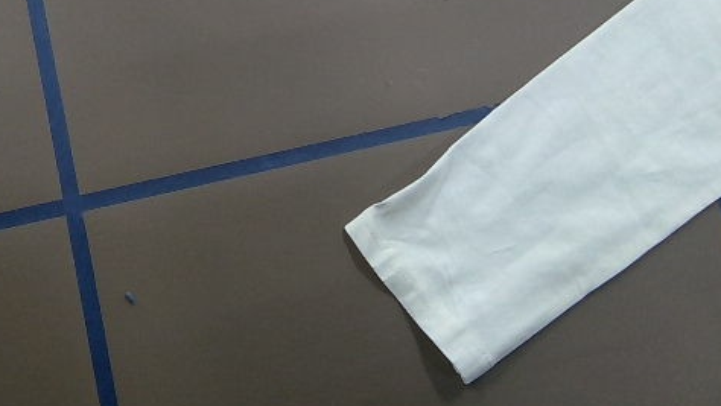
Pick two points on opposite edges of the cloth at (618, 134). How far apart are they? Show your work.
Actual size: about 12.9 cm
Endpoints: (560, 58), (684, 221)
Apparent size = sqrt((684 - 560)^2 + (221 - 58)^2) = 205 px
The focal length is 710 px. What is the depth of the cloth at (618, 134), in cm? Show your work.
Depth = focal length * actual size / apparent size = 710 * 12.9 / 205 = 44.7 cm
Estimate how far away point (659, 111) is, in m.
0.46
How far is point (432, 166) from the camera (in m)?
0.44
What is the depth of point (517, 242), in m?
0.43
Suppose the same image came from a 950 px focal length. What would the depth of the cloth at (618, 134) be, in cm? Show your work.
Depth = focal length * actual size / apparent size = 950 * 12.9 / 205 = 59.8 cm
